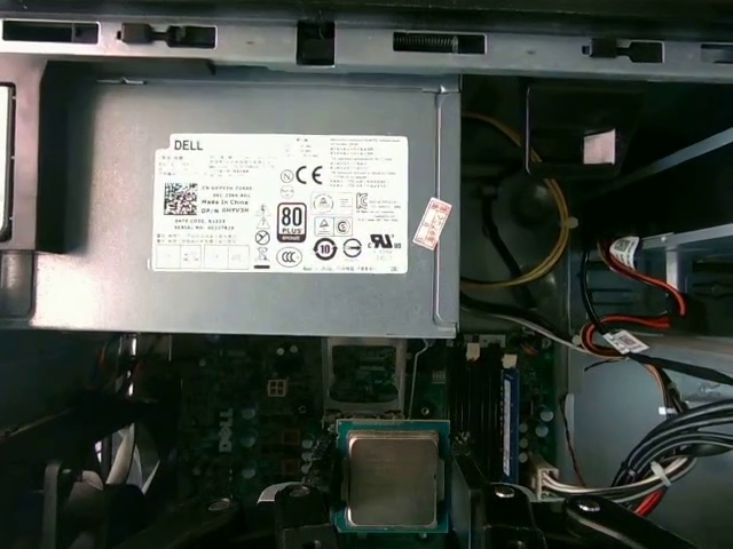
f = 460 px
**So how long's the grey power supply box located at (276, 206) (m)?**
Approximately 0.119 m.

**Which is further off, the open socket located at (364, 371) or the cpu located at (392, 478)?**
The open socket lies farther out.

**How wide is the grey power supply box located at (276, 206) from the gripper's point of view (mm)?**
roughly 80 mm

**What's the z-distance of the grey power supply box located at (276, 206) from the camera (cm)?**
Depth: 13.9 cm.

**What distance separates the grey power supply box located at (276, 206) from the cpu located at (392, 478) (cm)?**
Best guess: 9.5 cm.

